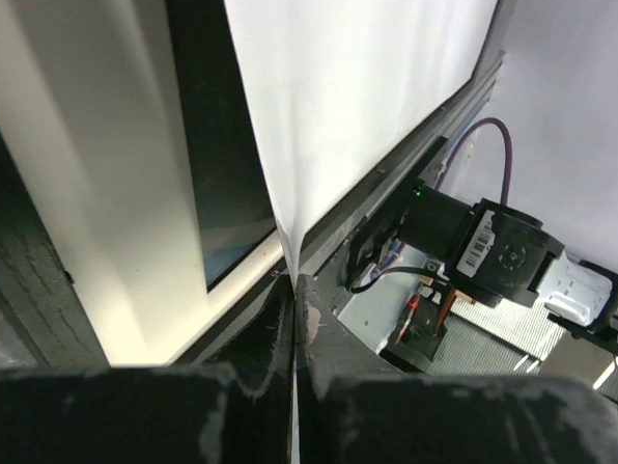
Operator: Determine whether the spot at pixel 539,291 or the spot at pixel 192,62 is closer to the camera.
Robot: The spot at pixel 192,62.
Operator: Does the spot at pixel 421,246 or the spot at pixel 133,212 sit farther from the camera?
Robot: The spot at pixel 421,246.
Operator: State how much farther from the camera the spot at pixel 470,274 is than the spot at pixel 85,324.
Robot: About 10.1 in.
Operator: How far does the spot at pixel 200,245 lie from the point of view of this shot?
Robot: About 7.3 in.
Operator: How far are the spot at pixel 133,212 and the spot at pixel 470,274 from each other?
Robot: About 13.0 in.
